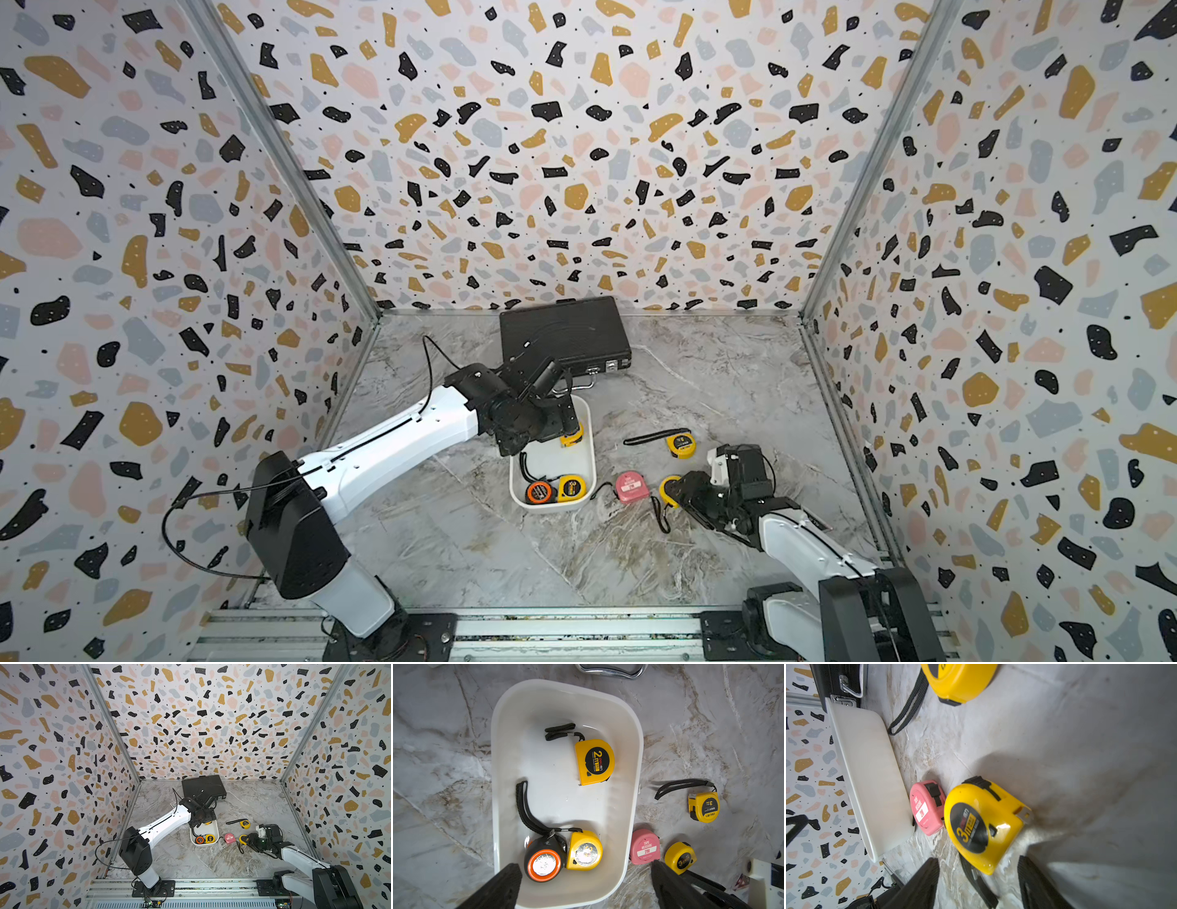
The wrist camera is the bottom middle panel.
[INFO] hand-cam up/down offset from the gripper axis to the chrome handle at x=609, y=672 (mm; positive means down): -141
[INFO] left/right shift for the chrome handle at x=609, y=672 (mm; use signs: + is right): +33
[INFO] closer_to_gripper the long strap at x=683, y=784 vs the pink tape measure at x=645, y=848: pink tape measure
